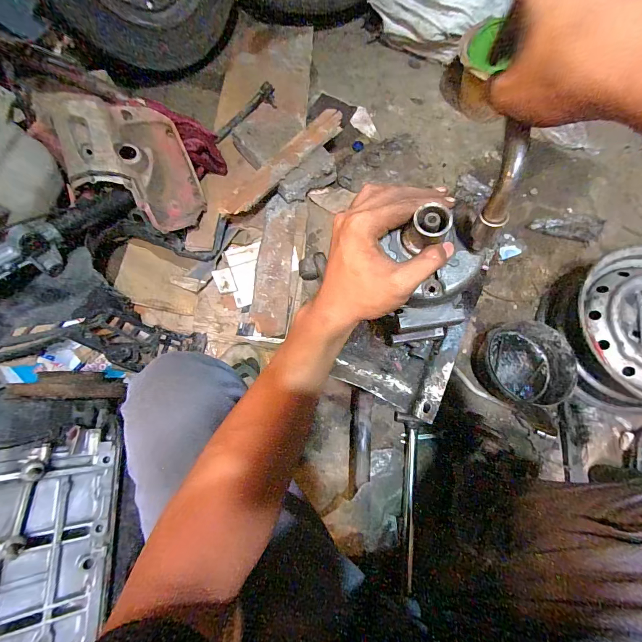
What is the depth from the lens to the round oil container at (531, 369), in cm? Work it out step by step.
Edge pixels: (471, 364), (576, 364)
True size across the view ≈ 24.6 cm
Size in the image = 576 − 471 = 105 px
Focal length ≈ 330 px
Depth = focal length × true size / size in the image = 330 × 24.6 / 105 = 77.3 cm
